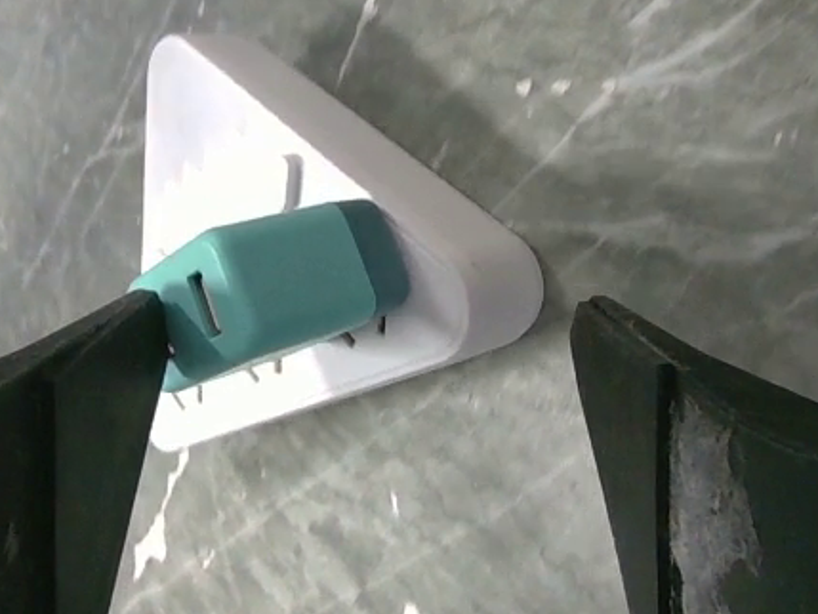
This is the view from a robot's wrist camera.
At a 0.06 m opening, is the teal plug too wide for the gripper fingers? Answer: no
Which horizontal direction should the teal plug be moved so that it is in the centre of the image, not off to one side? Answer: right
